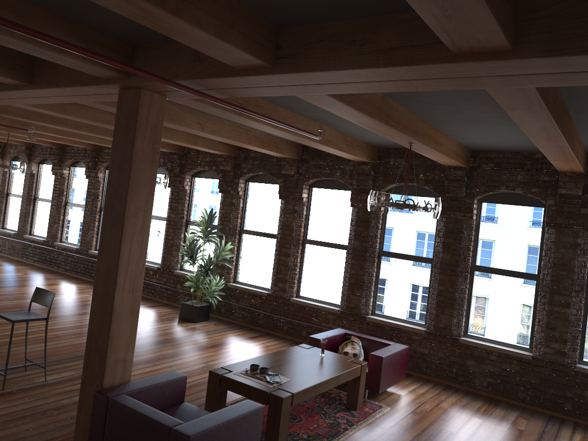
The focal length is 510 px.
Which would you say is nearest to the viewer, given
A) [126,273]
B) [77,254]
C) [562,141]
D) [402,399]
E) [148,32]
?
[148,32]

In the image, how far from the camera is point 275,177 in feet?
30.5

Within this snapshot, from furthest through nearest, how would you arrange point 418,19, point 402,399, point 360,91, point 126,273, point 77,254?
point 77,254, point 402,399, point 126,273, point 360,91, point 418,19

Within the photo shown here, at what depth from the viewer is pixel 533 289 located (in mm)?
6969

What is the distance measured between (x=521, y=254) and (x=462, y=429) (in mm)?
2633

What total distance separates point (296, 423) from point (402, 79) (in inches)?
151

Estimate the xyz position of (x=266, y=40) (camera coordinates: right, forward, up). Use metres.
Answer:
(-0.18, 3.23, 1.00)

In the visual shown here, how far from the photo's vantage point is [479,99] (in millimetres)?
4523

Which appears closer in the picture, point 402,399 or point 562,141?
point 562,141

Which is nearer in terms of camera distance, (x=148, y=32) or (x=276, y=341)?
(x=148, y=32)

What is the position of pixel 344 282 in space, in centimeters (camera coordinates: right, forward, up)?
(84, 843, -141)

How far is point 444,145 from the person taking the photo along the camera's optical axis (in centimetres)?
635

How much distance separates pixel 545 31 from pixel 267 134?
5938mm

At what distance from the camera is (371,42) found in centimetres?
295

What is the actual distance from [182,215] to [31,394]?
5650 millimetres

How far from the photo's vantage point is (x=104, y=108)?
584 centimetres

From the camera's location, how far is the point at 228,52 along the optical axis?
3.11m

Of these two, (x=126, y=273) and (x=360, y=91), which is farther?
(x=126, y=273)

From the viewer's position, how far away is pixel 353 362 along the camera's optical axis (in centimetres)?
592

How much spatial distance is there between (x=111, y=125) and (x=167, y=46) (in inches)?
154

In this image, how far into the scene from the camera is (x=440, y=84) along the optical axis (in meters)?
3.11

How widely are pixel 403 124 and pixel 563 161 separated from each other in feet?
6.46

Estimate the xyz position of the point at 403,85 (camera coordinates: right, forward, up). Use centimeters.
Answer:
(69, 322, 71)
